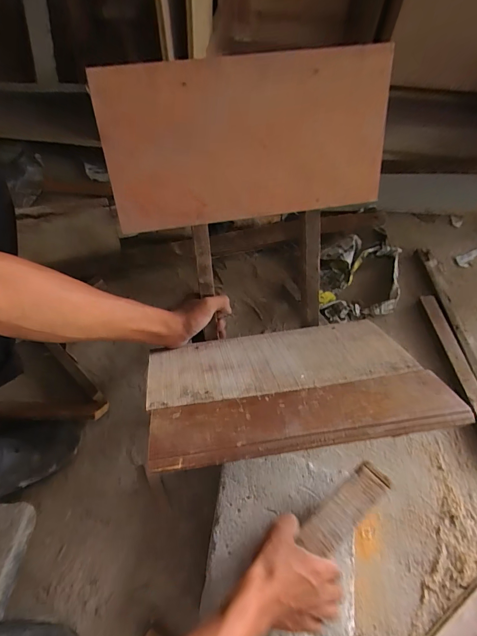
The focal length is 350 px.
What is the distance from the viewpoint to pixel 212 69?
407 mm

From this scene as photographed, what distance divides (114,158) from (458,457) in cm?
70.2

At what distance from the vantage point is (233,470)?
51.6cm

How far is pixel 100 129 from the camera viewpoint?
0.411m

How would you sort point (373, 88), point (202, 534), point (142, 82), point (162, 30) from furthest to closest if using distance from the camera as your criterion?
point (162, 30) > point (202, 534) > point (373, 88) > point (142, 82)

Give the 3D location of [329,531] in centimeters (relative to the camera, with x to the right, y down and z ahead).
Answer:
(11.2, 26.6, 41.7)

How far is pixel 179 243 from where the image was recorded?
81.1 cm

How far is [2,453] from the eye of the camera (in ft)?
1.566

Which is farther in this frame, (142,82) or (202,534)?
(202,534)

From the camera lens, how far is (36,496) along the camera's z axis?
53.4cm

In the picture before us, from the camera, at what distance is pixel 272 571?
0.355 meters

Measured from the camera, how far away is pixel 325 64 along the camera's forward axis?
432mm

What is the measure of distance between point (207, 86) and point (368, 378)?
390 millimetres

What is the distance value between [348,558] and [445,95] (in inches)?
49.43

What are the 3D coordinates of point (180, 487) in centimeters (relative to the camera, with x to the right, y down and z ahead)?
(-9.4, 27.6, 54.3)

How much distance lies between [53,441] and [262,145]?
53.6 cm

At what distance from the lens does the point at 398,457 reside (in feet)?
1.973

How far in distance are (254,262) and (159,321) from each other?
41.7 cm

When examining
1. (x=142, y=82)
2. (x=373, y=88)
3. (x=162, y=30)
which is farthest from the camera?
(x=162, y=30)

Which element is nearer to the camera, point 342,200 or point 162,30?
point 342,200

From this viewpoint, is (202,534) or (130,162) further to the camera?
(202,534)

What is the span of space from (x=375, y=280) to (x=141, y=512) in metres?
0.659

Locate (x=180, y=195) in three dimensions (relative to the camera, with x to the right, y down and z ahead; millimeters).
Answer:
(-74, -152, 450)
